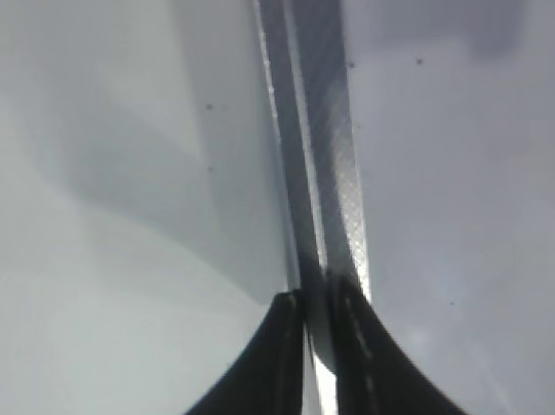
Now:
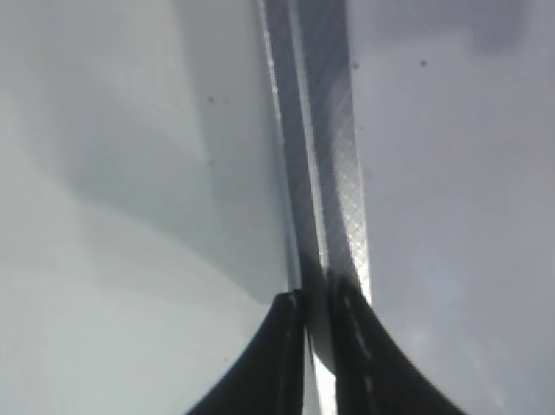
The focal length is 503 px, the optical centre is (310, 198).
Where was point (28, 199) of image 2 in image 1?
[40, 205]
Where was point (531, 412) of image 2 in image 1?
out of view
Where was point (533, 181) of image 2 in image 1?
[541, 185]
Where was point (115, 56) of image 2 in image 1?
[126, 65]
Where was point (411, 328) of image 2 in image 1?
[419, 332]
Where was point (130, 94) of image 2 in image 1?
[141, 102]
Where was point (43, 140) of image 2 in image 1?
[55, 148]
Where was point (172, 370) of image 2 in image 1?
[182, 374]
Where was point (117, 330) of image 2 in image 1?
[127, 334]
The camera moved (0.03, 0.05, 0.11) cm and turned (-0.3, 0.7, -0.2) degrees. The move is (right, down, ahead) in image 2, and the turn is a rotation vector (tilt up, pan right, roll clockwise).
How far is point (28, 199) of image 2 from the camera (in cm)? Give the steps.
In image 1: (40, 205)
Lens distortion: small
Corrected for the turn = (40, 205) rotated by (0.3, -0.7, 0.2) degrees = (32, 201)
Parallax in x = 32 − 28 = 4 px, too small to triangulate
Depth ≈ 11.6 cm
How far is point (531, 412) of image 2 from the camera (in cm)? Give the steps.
In image 1: out of view, so can't triangulate
Depth ≈ 16.3 cm
